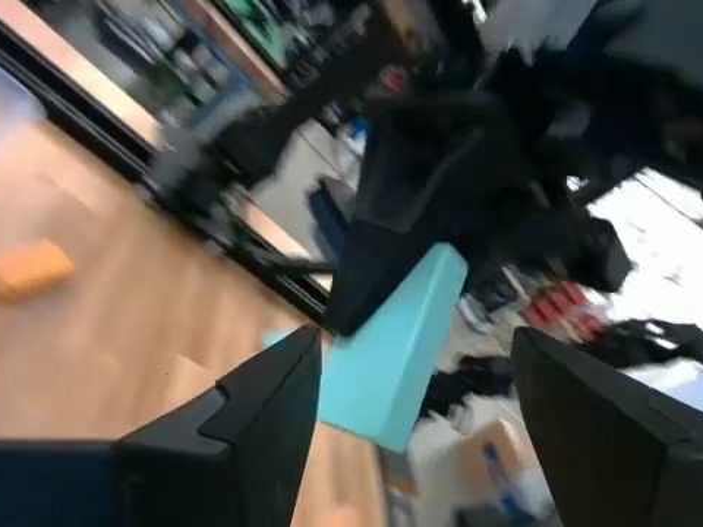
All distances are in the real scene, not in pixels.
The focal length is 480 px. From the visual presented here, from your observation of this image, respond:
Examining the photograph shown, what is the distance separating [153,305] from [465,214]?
1.275 feet

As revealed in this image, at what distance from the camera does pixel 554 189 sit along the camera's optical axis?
17.6 cm

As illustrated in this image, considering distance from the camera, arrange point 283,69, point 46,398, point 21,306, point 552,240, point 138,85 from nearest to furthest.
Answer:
point 552,240
point 46,398
point 21,306
point 283,69
point 138,85

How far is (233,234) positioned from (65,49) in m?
0.31

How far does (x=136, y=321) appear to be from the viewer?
45.2 centimetres

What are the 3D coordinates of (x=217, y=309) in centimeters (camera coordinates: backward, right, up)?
(-56.2, -15.5, -5.4)

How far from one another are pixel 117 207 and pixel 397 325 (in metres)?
0.45

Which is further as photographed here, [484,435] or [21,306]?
[484,435]

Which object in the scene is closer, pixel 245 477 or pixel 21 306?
pixel 245 477

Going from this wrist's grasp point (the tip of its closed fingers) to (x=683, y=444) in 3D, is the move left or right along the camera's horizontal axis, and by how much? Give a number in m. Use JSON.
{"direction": "right", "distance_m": 0.024}

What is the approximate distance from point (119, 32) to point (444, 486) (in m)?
2.93

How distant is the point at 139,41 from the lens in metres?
2.35

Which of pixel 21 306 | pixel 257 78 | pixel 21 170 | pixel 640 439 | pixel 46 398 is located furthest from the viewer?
pixel 257 78

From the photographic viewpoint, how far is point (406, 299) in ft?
0.57

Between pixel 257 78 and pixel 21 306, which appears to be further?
pixel 257 78

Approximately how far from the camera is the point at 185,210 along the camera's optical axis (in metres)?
0.60

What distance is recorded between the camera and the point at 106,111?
58.8 cm

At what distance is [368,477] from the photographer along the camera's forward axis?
591mm

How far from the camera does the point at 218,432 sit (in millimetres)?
62

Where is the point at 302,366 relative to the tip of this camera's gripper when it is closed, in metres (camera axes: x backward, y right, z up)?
(0.021, -0.026, 0.001)

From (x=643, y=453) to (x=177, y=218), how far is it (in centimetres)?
60.6

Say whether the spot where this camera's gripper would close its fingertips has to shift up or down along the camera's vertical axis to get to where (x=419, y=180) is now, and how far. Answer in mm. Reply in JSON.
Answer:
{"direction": "up", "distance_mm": 52}

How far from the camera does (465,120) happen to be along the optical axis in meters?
0.17

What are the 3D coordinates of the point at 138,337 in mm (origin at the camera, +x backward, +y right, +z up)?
(-441, -192, -67)

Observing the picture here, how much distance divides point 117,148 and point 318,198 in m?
1.76

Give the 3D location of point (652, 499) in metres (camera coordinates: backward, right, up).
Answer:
(-0.058, 0.039, -0.030)

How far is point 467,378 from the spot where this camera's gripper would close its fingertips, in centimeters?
82.8
